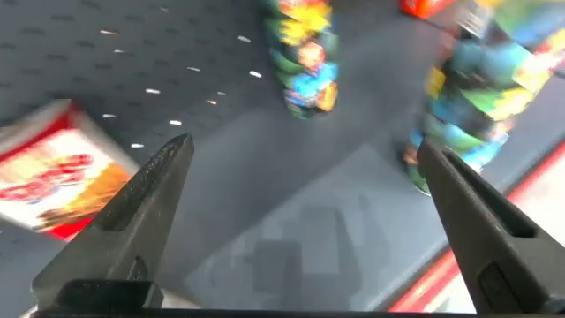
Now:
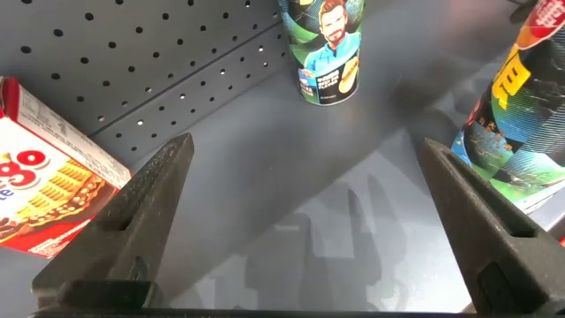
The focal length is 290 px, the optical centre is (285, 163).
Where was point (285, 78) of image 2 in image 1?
[276, 99]
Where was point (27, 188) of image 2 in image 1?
[76, 184]
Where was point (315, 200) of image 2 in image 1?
[302, 196]
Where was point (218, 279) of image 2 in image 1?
[220, 260]
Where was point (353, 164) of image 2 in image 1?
[333, 166]
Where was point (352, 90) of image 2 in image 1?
[333, 108]
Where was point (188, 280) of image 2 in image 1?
[199, 261]
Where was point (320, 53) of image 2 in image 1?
[303, 78]
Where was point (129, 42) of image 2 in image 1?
[153, 72]
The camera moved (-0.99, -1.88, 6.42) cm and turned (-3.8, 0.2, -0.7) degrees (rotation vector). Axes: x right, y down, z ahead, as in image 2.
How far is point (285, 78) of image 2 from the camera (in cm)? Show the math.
Match in image 1: (276, 99)
Lens distortion: small
With the camera's turn undone = (276, 99) rotated by (3.8, -0.2, 0.7) degrees = (276, 78)
Shift in x = 276 − 285 = -9 px, too small to triangulate
Depth ≈ 34.5 cm
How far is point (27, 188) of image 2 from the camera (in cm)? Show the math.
Match in image 1: (76, 184)
Lens distortion: too large to triangulate
Depth ≈ 20.9 cm
